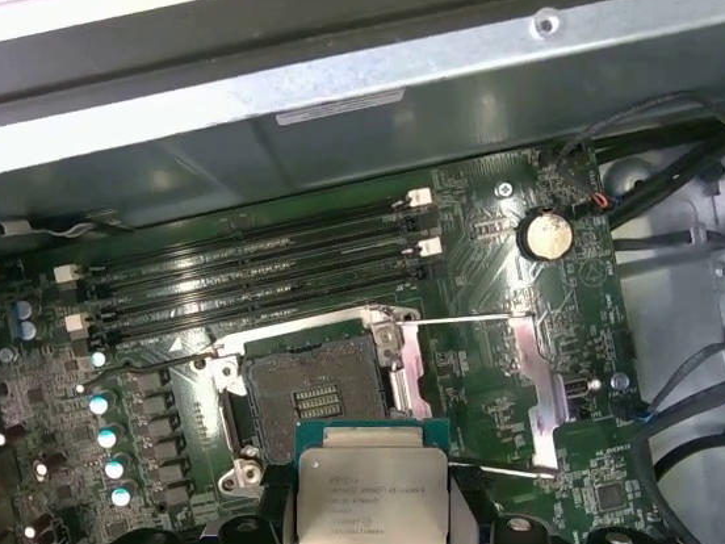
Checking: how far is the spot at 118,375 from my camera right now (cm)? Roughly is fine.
23cm

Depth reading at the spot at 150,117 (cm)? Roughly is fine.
8cm

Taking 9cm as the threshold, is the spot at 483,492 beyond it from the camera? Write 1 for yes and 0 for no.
1

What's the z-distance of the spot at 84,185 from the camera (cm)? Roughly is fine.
15cm

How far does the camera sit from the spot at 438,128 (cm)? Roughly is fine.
17cm

